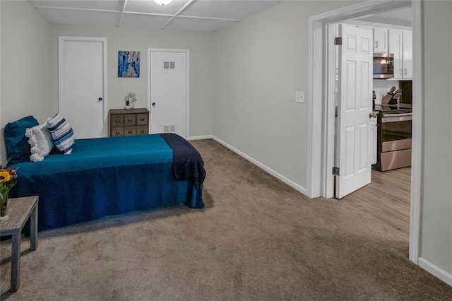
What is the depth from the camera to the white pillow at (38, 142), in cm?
287.7
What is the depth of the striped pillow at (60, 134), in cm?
306.4
